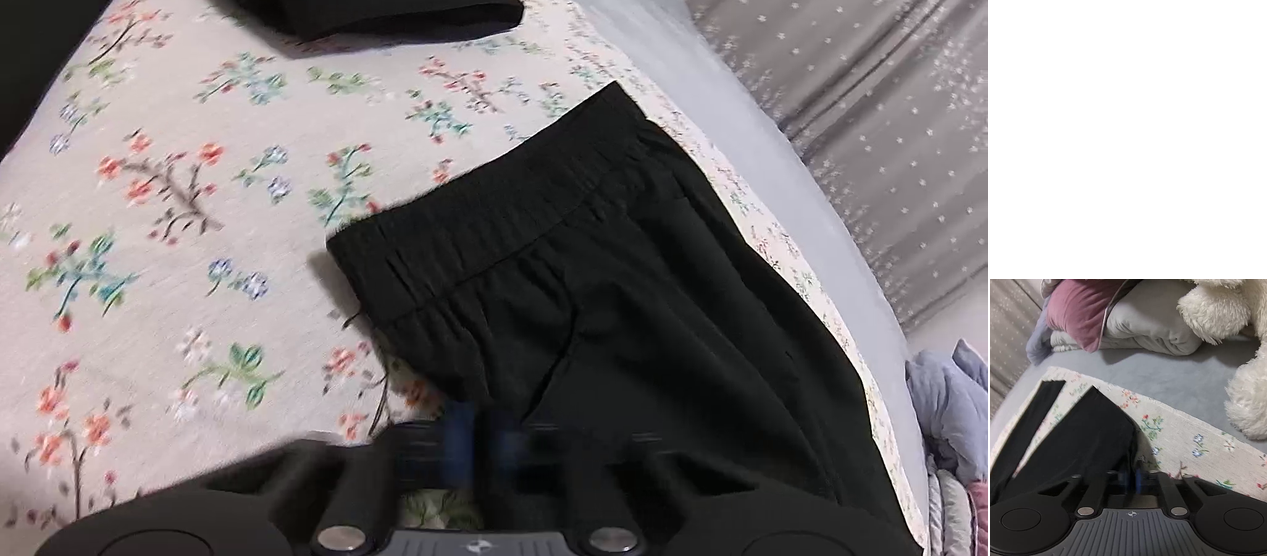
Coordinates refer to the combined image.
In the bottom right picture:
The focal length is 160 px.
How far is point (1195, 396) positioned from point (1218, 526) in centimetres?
14.5

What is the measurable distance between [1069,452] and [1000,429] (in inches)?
25.85

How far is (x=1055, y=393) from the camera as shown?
363 mm

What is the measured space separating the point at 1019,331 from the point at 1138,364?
2.30m

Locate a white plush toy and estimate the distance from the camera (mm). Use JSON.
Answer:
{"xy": [1260, 385], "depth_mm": 94}

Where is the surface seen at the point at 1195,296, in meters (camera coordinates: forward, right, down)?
(0.124, 0.071, -0.135)

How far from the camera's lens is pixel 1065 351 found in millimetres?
584

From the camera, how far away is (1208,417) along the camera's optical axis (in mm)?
142

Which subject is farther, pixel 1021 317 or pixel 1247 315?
pixel 1021 317

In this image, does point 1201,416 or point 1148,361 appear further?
point 1148,361

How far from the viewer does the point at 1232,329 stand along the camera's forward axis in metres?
0.12

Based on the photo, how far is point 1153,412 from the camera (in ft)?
0.58

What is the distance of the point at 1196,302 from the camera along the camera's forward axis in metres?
0.12

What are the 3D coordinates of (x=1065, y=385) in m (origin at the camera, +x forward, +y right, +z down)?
(0.354, -0.150, -0.076)

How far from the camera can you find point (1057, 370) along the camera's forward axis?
18.44 inches

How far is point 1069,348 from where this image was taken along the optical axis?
0.54m

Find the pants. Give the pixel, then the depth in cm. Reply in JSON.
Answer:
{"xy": [1081, 436], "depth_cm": 21.4}

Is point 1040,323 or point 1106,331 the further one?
point 1040,323

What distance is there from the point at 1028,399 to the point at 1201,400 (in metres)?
0.58
